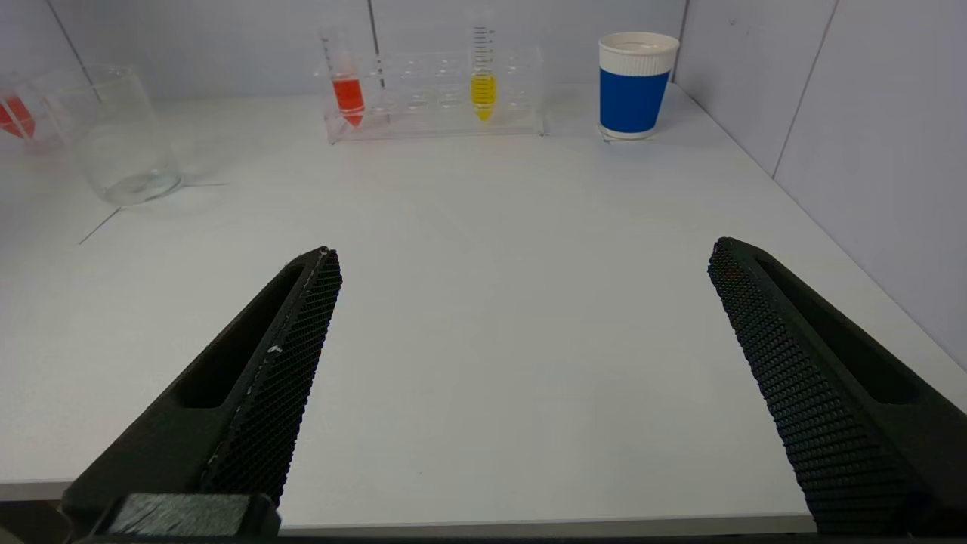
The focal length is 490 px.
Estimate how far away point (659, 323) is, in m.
0.303
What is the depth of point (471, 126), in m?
0.540
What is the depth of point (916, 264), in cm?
29.6
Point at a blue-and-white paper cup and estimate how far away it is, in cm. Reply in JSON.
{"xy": [639, 54], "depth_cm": 45.3}
